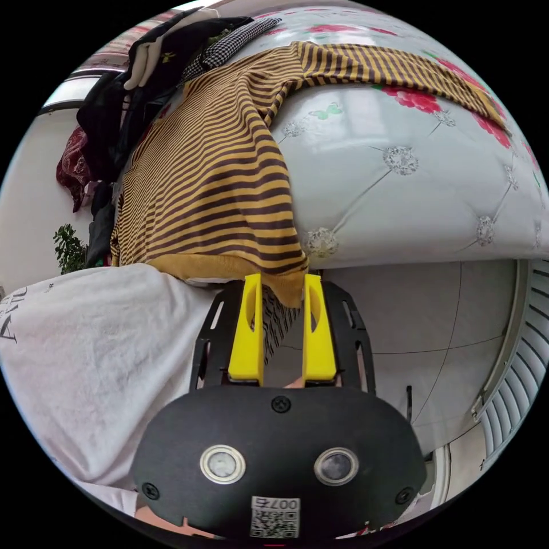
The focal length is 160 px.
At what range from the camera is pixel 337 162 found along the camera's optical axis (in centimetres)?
9.4

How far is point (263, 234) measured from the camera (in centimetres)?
11.7

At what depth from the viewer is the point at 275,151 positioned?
10.9 cm

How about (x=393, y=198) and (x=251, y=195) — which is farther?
(x=251, y=195)

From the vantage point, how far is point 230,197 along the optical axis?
0.428 ft

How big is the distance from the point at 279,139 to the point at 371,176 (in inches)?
3.42

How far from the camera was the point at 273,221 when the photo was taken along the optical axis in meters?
0.11

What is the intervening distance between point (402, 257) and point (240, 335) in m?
0.13

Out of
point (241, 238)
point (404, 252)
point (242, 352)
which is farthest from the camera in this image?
point (241, 238)

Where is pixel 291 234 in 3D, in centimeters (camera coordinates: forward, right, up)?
(11.4, 1.1, 3.3)

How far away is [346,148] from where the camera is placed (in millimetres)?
88

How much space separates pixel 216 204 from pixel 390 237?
0.488ft

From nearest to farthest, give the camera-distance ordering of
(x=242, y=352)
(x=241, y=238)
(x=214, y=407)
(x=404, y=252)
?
(x=214, y=407) → (x=242, y=352) → (x=404, y=252) → (x=241, y=238)

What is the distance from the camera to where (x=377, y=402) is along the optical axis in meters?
0.04

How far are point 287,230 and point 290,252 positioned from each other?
1.6 centimetres

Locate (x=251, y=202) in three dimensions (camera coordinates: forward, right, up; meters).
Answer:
(0.122, -0.020, 0.064)

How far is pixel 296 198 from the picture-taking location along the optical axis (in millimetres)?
112

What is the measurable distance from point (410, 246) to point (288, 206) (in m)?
0.10

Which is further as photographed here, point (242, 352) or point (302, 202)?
point (302, 202)

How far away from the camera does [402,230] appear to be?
3.44 inches

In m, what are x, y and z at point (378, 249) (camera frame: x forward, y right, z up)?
(0.103, 0.076, 0.023)
